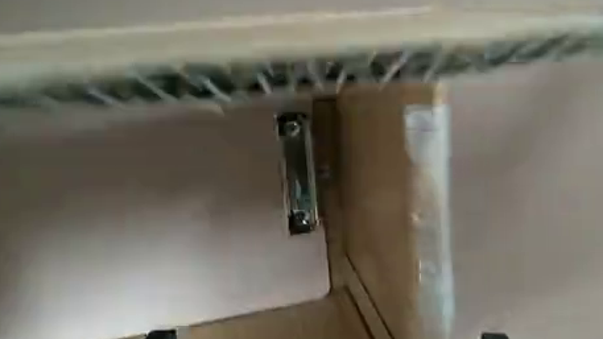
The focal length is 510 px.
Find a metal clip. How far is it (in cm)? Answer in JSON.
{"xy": [292, 124], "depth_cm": 39.9}
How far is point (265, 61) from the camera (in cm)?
14.5
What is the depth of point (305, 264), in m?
0.437
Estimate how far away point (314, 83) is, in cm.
16.5
